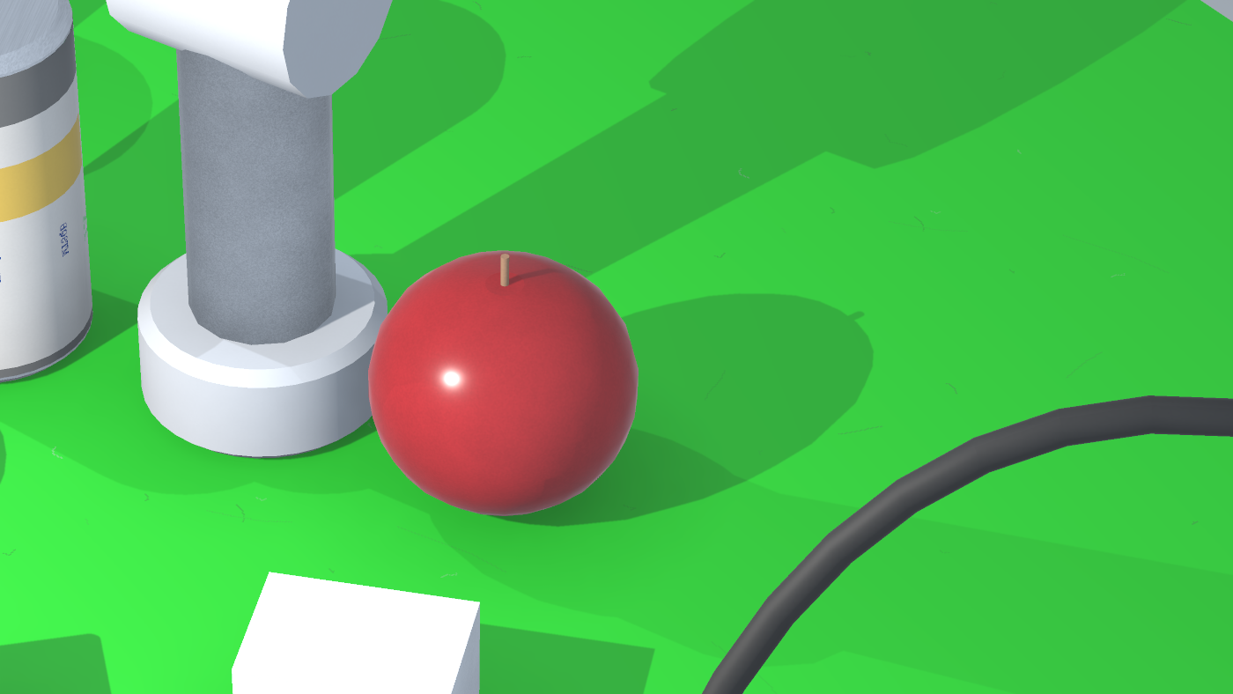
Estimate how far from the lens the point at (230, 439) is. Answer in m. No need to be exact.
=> Looks like 1.2 m.
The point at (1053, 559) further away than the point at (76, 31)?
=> nope
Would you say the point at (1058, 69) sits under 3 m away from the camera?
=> yep
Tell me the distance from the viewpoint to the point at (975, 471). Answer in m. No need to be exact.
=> It's roughly 0.8 m from the lens.
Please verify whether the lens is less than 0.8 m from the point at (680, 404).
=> nope
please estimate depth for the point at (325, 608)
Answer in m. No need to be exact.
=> The point at (325, 608) sits about 1.1 m away.
